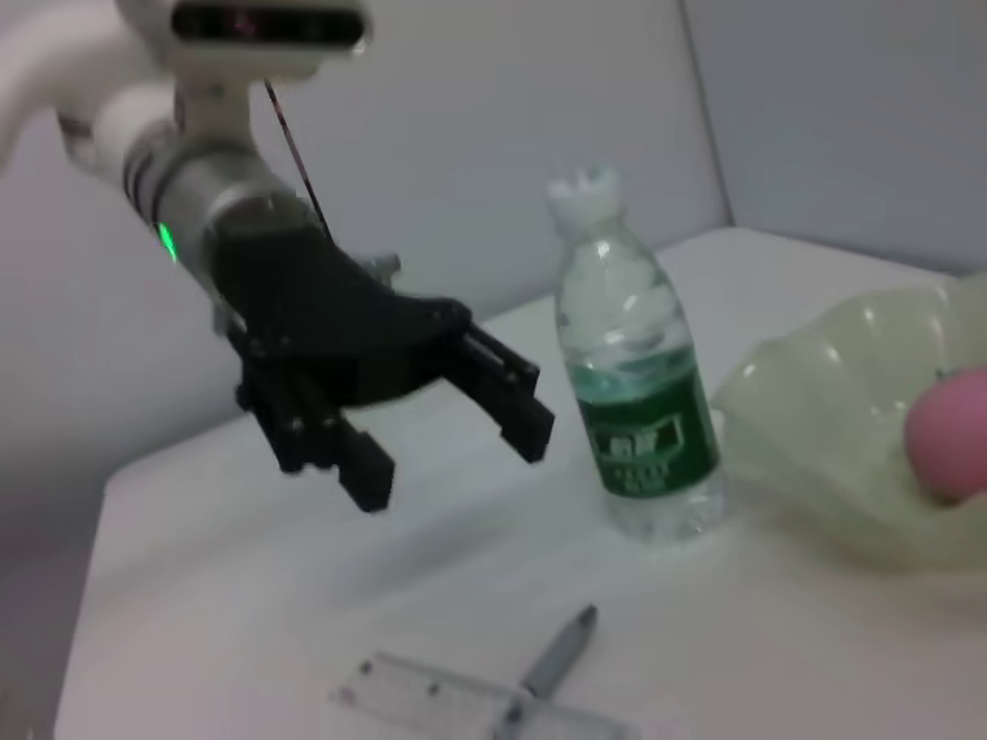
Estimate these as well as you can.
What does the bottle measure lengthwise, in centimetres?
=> 17.8
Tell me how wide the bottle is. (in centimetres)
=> 5.7
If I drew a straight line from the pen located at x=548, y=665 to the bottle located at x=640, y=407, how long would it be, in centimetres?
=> 11.6
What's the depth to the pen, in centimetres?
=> 38.2
